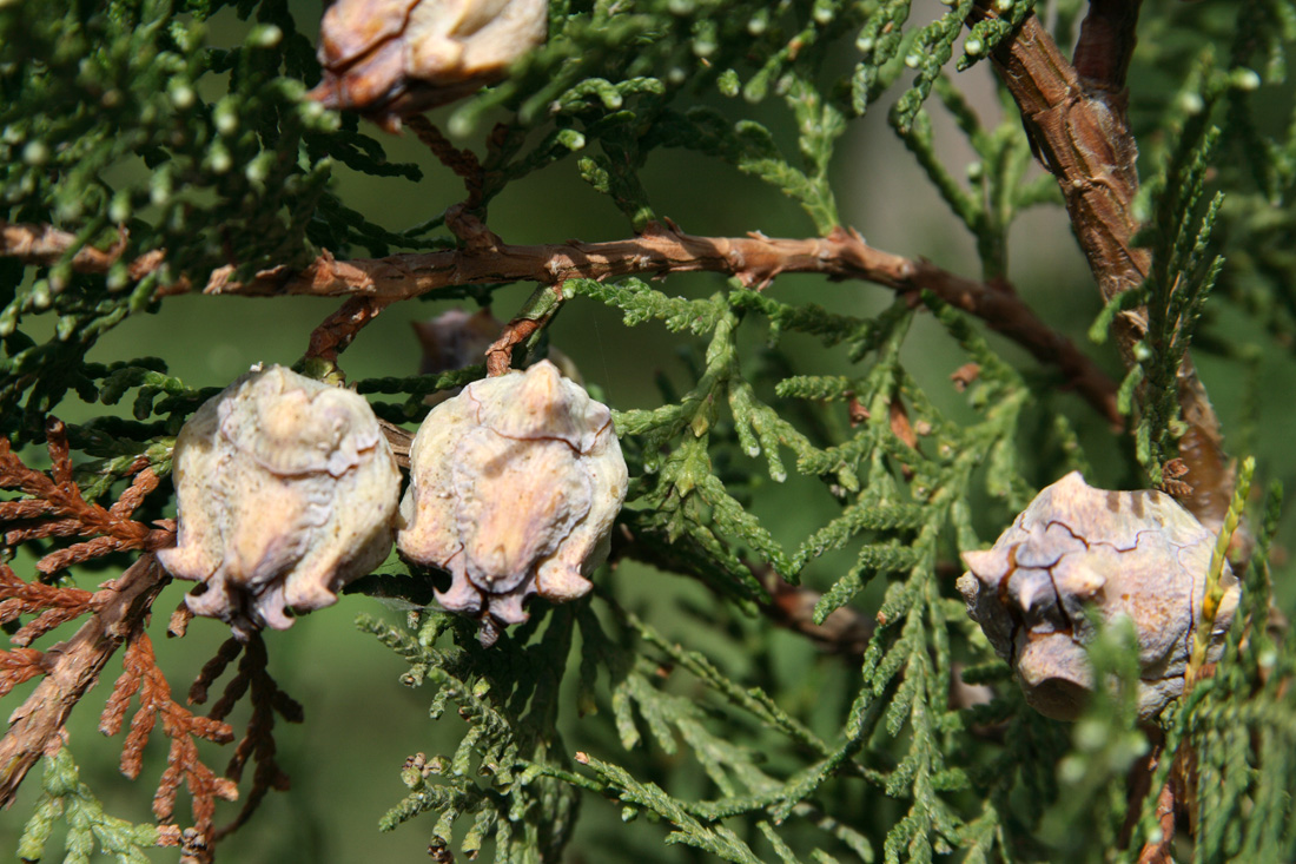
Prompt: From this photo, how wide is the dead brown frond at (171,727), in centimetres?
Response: 0.8 centimetres

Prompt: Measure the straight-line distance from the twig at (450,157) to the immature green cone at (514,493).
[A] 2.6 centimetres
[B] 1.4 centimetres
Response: A

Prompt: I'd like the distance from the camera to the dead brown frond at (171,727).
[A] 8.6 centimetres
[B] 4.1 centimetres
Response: A

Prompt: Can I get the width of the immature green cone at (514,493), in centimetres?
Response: 1.8 centimetres

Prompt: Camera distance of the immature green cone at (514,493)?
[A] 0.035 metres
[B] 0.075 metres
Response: B

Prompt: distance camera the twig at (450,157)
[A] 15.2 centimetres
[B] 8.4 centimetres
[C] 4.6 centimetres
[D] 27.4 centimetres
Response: B

